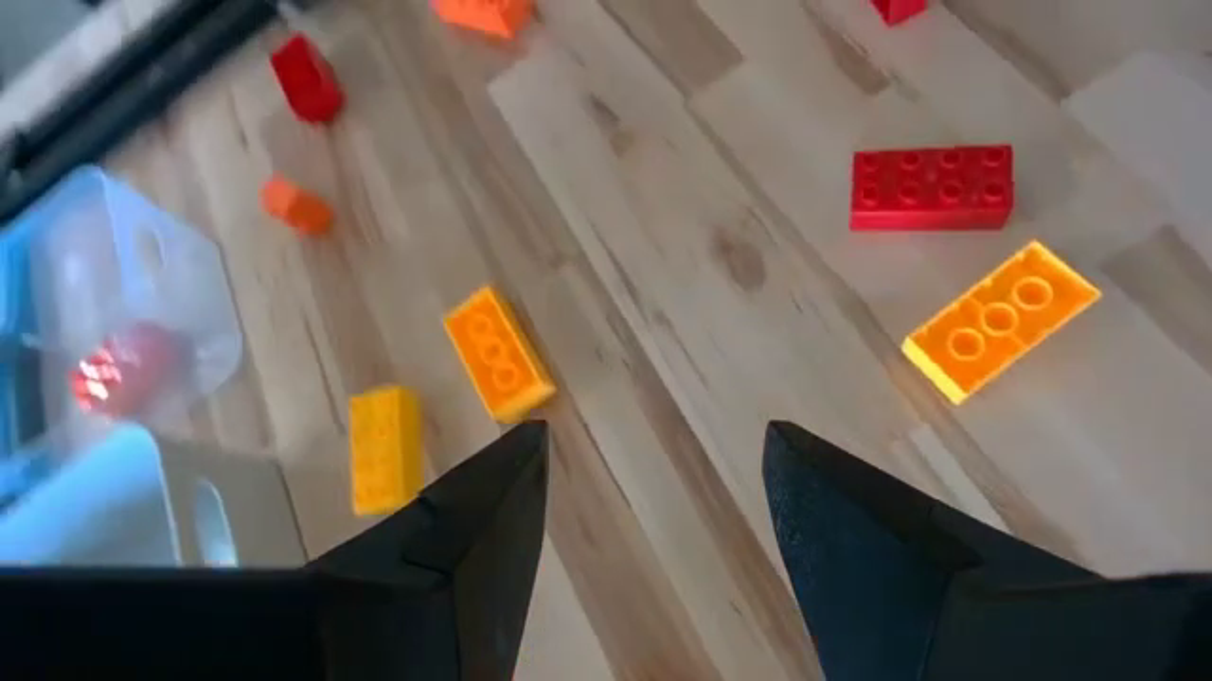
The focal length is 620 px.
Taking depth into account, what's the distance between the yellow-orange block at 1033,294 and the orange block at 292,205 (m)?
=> ~0.397 meters
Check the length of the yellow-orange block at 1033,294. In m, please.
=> ~0.067 meters
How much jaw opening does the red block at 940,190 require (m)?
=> ~0.034 meters
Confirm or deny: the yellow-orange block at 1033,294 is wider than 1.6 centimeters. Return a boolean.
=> True
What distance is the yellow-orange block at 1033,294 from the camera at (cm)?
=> ~24.1 centimeters
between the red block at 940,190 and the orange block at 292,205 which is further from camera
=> The orange block
